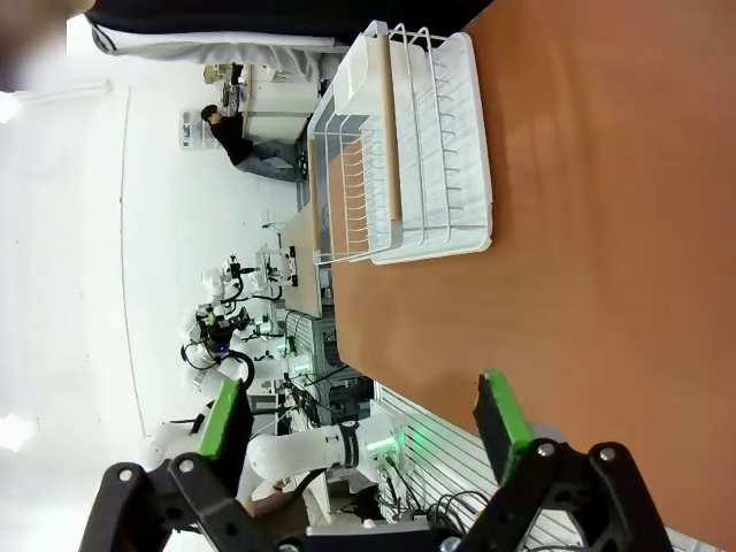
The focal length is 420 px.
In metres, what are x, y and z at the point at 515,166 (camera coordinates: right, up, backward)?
(0.182, 0.146, -0.485)

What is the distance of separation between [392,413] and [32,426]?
5.80m

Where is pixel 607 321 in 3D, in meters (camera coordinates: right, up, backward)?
(0.236, -0.037, -0.367)

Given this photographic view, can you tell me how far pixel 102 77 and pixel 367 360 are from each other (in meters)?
5.99

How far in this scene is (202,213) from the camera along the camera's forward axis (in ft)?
17.37

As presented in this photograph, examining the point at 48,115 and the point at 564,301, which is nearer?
the point at 564,301

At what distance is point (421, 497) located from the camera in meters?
0.96

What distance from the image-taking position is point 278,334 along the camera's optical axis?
10.392 ft

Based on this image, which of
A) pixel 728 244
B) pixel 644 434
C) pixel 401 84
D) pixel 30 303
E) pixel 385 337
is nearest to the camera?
pixel 728 244

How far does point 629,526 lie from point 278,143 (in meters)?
5.86

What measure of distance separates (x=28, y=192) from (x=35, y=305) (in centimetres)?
157.0

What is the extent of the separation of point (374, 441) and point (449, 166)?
72.8cm

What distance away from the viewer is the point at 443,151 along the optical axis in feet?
1.88

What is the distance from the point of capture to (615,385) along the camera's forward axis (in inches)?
14.00

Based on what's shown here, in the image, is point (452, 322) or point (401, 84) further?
point (452, 322)

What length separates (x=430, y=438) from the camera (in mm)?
918

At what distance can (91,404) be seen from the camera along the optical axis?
452.5 cm

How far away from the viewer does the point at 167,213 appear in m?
5.11

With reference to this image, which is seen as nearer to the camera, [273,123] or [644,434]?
[644,434]

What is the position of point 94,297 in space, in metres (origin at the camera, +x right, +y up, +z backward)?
(-3.598, -0.180, -4.673)

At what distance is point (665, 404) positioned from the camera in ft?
0.98

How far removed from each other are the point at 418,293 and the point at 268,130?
508.1 centimetres

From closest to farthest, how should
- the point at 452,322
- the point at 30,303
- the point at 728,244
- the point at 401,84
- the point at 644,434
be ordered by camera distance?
1. the point at 728,244
2. the point at 644,434
3. the point at 401,84
4. the point at 452,322
5. the point at 30,303
